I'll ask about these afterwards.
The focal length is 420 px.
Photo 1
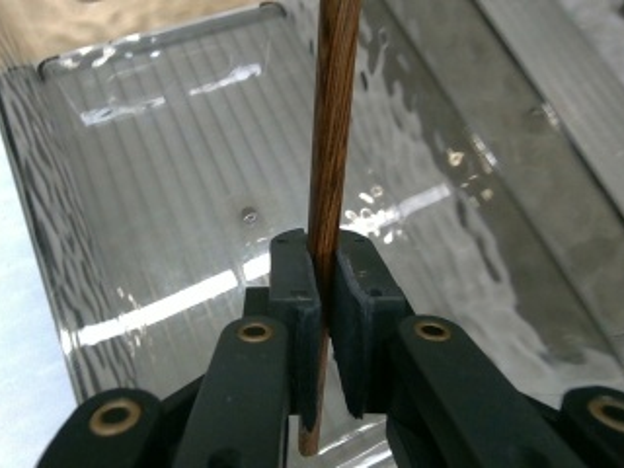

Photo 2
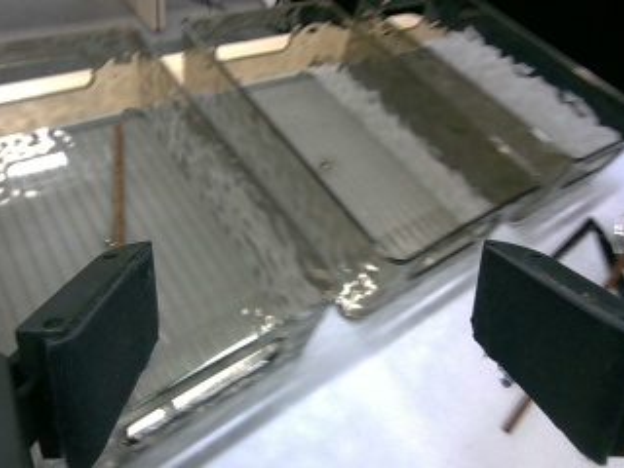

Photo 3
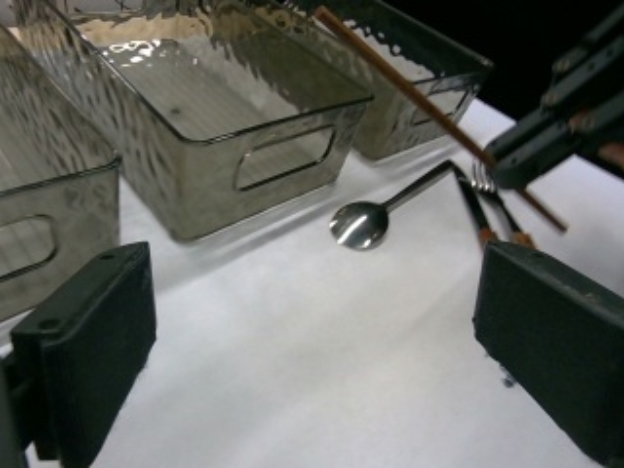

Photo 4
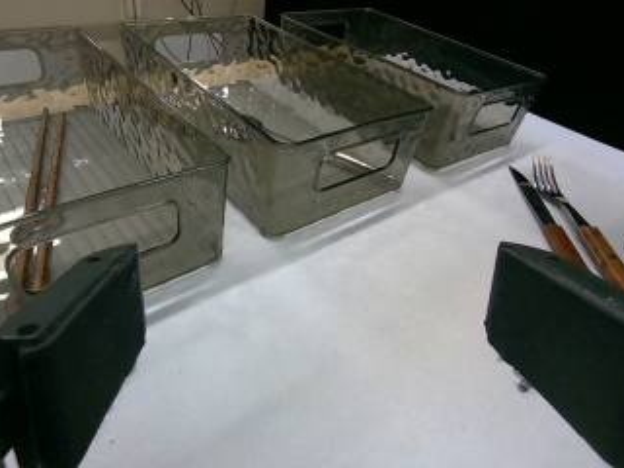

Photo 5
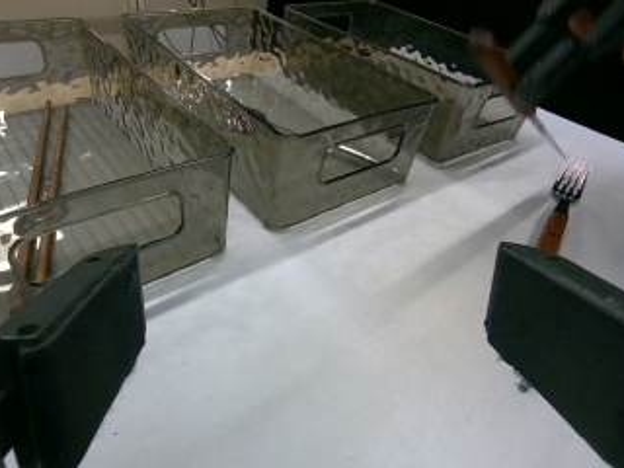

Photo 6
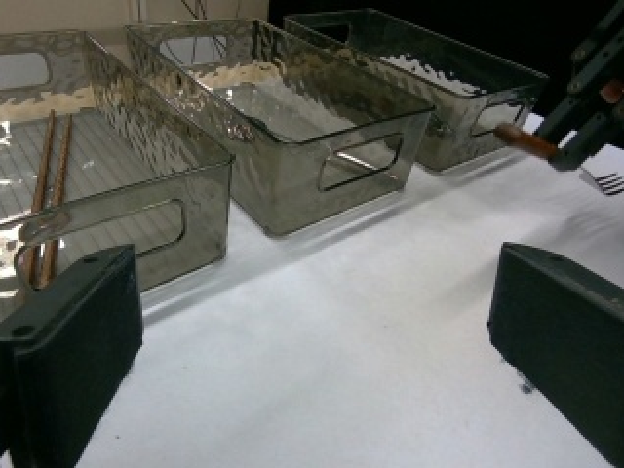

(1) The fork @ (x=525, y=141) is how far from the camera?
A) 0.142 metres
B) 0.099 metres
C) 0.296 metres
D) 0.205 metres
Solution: C
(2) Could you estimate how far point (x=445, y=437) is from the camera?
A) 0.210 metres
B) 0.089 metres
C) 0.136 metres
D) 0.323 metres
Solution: A
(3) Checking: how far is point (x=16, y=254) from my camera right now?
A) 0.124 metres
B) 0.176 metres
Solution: B
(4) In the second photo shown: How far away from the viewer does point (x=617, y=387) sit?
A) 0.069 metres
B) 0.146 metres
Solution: A
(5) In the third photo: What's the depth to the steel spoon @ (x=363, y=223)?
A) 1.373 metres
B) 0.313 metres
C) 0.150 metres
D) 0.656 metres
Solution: B
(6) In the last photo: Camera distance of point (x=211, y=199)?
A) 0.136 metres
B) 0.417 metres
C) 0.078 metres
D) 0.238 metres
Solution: D
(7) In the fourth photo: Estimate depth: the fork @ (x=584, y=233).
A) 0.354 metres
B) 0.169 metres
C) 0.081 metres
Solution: A
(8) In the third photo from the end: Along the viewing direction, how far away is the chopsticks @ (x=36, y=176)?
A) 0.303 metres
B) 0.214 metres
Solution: A
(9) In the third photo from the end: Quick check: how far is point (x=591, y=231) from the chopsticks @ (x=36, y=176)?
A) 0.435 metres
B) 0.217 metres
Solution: A
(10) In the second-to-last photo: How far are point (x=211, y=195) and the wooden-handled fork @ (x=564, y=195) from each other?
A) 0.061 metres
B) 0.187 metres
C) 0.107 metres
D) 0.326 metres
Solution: D
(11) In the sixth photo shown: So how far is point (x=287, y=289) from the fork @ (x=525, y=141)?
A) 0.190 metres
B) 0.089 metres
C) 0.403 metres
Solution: A
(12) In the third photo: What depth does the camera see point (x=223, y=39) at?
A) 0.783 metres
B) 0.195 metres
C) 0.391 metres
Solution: C
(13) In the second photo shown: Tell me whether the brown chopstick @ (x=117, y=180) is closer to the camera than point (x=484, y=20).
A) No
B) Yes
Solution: B
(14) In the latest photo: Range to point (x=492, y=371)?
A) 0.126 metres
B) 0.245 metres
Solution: B
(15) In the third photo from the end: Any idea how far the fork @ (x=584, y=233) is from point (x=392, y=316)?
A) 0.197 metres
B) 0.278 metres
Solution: A
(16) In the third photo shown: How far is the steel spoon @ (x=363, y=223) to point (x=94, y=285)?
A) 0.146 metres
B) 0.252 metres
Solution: B
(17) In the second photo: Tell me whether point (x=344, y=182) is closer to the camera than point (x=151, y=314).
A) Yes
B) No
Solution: B
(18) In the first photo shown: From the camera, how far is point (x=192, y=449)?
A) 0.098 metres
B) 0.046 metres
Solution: B
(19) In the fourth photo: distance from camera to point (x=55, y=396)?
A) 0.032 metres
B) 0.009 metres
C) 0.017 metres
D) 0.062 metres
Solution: D
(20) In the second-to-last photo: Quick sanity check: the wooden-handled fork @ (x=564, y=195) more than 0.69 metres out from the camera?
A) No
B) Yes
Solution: A
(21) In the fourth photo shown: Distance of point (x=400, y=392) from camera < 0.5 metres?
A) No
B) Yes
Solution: B
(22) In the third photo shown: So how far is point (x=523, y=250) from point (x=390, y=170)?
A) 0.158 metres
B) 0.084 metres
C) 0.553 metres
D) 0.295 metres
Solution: D
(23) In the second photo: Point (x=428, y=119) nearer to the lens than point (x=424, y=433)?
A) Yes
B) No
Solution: B
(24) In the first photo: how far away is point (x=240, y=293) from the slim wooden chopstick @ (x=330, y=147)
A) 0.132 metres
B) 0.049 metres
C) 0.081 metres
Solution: A
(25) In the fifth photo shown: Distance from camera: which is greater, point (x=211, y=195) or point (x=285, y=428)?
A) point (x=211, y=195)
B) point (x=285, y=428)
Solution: A
